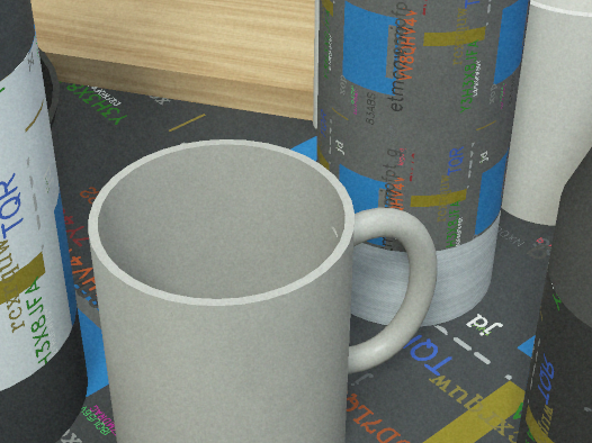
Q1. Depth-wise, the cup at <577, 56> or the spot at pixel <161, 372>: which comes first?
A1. The spot at pixel <161, 372>.

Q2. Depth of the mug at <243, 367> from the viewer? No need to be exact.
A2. 37 centimeters.

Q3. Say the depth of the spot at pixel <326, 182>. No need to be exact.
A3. 40 centimeters.

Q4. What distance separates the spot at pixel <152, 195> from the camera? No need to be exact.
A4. 42 centimeters.

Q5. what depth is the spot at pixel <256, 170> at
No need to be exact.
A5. 42 centimeters.

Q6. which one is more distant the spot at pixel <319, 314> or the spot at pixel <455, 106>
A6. The spot at pixel <455, 106>.

